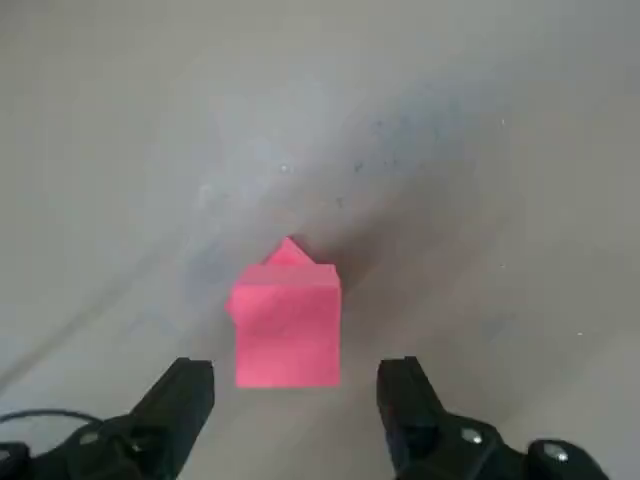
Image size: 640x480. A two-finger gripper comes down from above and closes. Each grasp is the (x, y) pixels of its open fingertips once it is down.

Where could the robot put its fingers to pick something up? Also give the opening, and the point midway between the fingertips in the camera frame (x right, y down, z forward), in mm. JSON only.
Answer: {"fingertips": [[224, 320], [352, 318]], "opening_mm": 81, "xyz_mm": [-22, 48, 244]}

